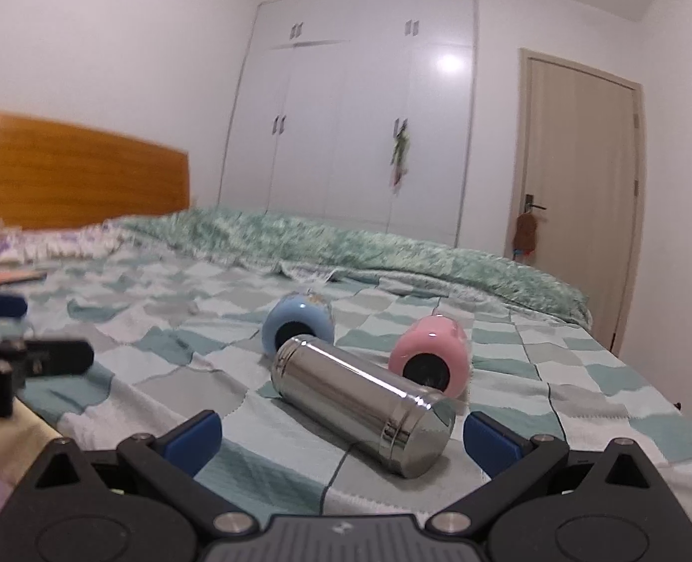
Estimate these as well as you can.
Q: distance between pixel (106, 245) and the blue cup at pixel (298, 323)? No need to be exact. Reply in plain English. My estimate is 1.13 m.
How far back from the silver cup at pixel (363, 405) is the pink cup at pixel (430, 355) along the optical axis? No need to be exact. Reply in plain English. Around 0.09 m deeper.
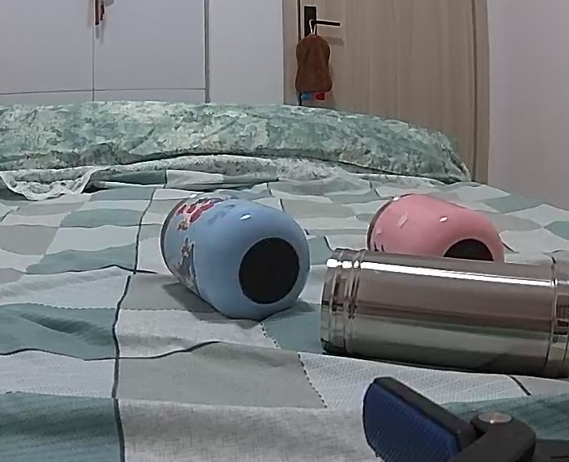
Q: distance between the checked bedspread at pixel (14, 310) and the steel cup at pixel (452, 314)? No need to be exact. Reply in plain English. My estimate is 0.28 m.
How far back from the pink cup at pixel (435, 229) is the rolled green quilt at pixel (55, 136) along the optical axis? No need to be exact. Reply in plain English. Around 0.69 m deeper.
